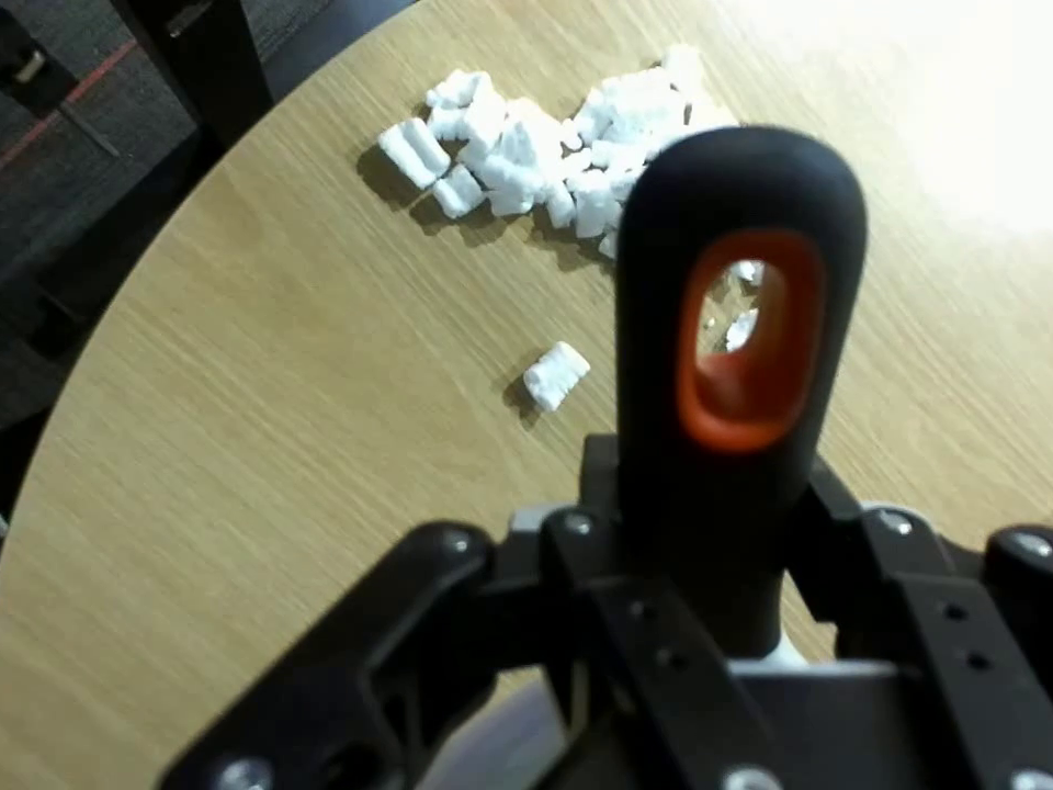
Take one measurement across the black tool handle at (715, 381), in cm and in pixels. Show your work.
Real size: about 3.3 cm
Edge pixels: (617, 358), (826, 407)
Apparent size = sqrt((826 - 617)^2 + (407 - 358)^2) = 215 px
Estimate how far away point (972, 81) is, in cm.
47.0
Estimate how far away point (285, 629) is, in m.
0.39
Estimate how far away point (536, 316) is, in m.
0.42
